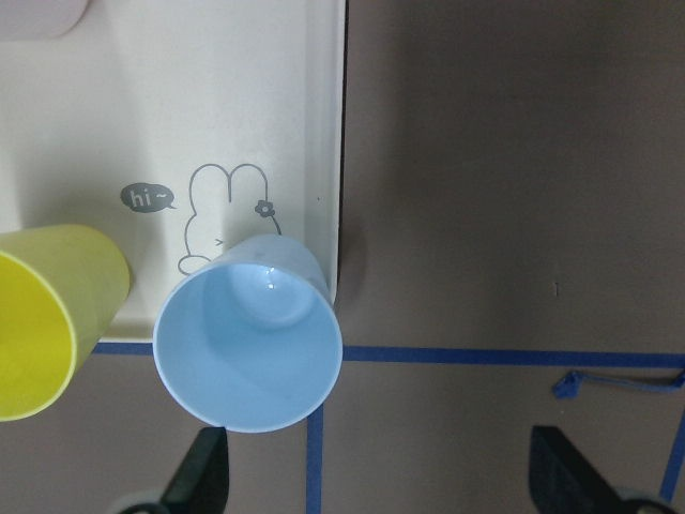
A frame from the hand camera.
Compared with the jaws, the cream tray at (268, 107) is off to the left.
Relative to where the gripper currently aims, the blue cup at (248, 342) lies 2.5 inches to the left and 0.1 inches up.
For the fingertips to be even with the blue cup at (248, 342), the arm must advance 4.0 inches.
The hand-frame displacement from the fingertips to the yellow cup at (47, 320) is 6.5 inches to the left, 0.6 inches up and 3.7 inches forward.
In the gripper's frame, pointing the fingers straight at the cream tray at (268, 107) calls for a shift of 2.1 inches to the left and 4.9 inches up.
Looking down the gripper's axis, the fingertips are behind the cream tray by 4.2 inches.
